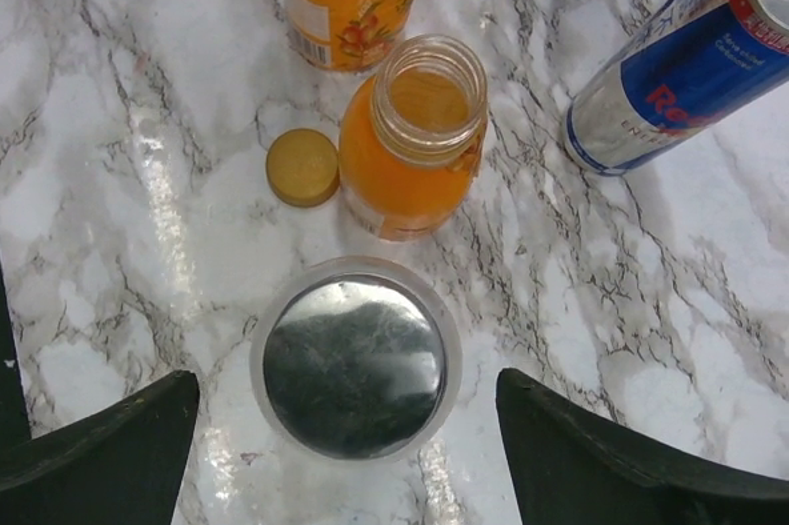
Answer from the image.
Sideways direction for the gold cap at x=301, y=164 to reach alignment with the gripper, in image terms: right.
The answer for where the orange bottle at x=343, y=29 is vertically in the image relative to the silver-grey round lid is up.
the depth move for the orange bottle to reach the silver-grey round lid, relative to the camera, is closer
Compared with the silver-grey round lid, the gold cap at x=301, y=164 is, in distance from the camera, farther.
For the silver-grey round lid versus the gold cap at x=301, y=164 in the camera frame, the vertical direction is down.
